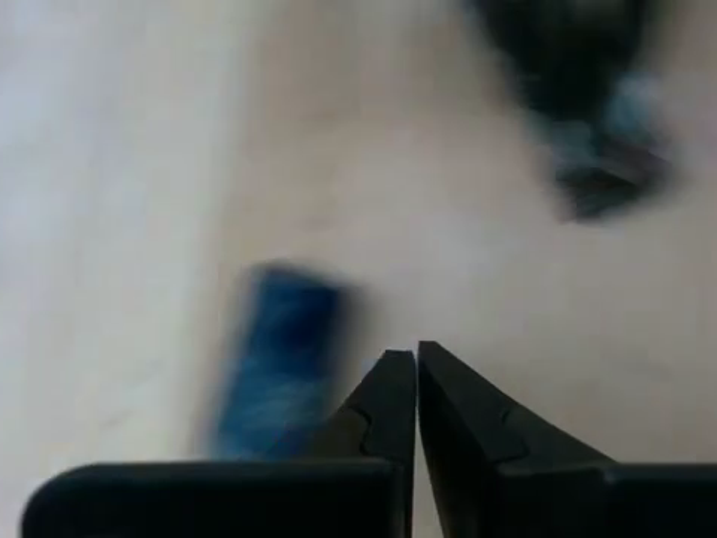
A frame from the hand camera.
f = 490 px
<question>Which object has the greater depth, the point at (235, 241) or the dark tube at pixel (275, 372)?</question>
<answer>the point at (235, 241)</answer>
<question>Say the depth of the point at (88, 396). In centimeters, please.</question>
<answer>17.6 cm</answer>
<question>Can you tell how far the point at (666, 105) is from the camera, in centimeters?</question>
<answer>12.7 cm</answer>
